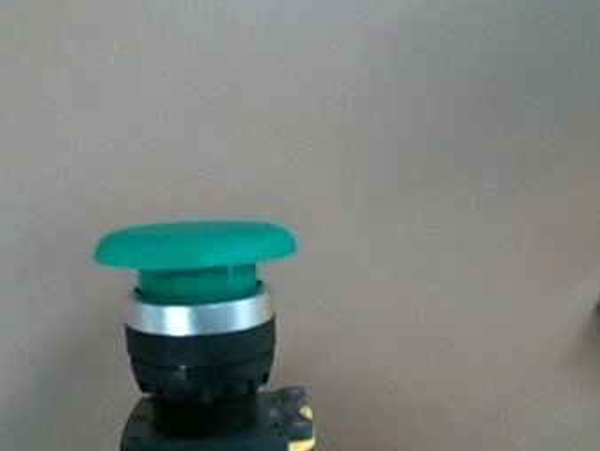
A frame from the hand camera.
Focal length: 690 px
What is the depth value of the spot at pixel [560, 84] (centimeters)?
32.4 cm.
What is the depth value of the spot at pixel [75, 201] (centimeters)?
30.3 cm.
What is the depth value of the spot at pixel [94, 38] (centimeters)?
29.1 cm.
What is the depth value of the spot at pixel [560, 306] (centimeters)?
34.6 cm.
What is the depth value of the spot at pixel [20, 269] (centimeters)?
30.5 cm.
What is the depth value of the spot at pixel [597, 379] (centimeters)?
35.6 cm.
